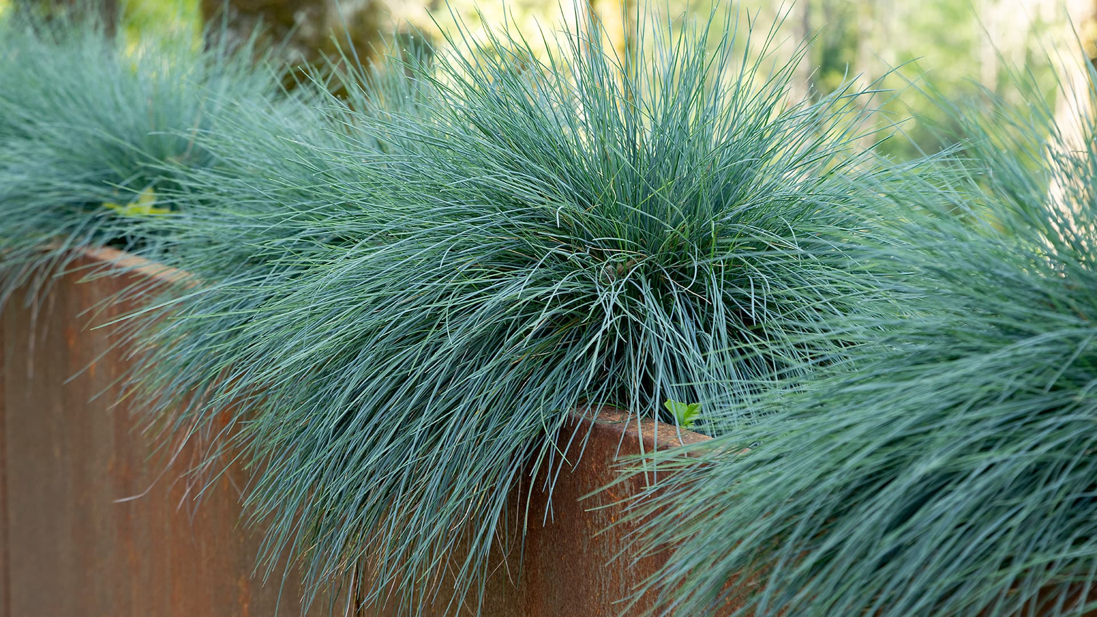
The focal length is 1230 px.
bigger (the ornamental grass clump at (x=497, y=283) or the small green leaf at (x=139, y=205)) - The ornamental grass clump
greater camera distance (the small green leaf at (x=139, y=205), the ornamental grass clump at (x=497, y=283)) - The small green leaf
